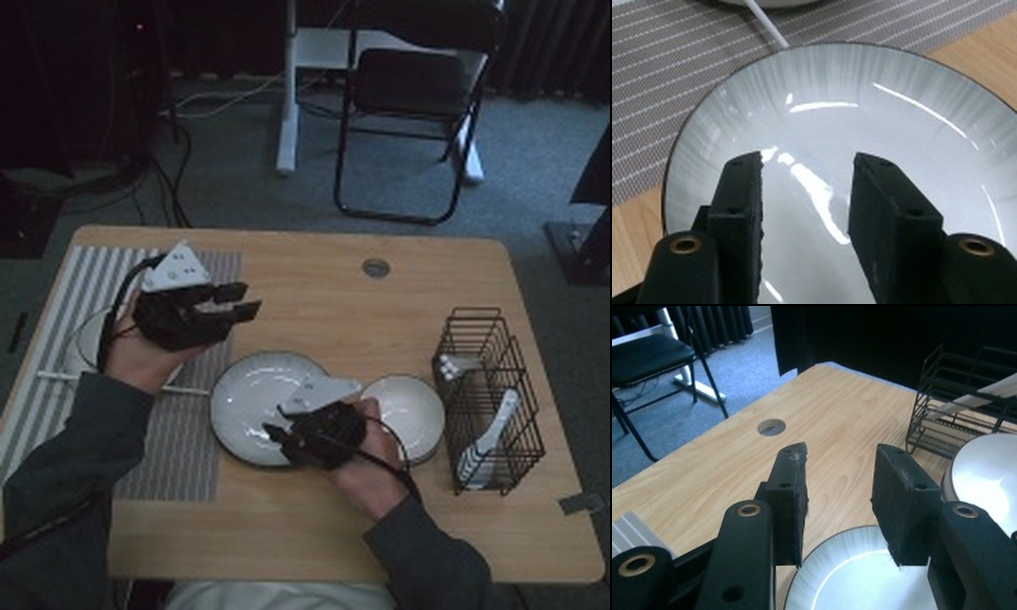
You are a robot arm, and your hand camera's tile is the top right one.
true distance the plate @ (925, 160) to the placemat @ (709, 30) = 167 millimeters
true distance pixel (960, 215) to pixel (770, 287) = 99 millimeters
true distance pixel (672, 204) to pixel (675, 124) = 80 millimeters
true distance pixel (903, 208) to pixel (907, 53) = 154 millimeters
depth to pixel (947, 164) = 209 millimeters
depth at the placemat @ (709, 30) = 263 millimeters
